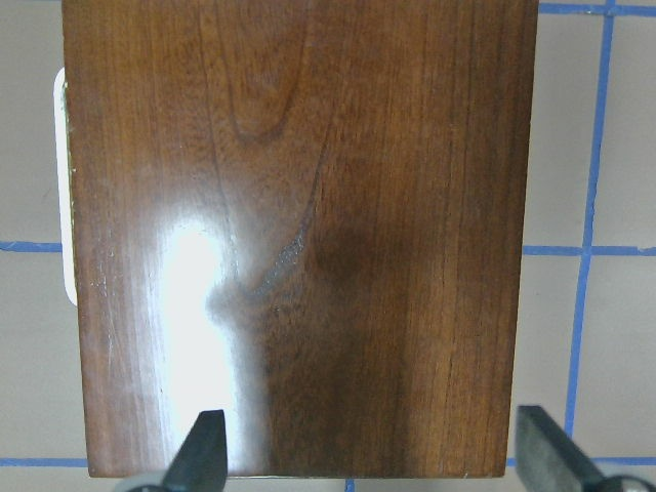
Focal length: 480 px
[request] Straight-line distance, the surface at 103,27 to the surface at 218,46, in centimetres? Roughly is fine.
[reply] 6
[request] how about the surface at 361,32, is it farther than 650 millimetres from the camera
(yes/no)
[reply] No.
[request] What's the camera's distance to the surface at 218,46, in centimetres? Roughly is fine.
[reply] 26
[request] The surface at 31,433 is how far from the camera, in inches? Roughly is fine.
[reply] 20
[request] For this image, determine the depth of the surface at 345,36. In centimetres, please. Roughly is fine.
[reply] 26
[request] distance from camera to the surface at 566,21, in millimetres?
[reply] 465
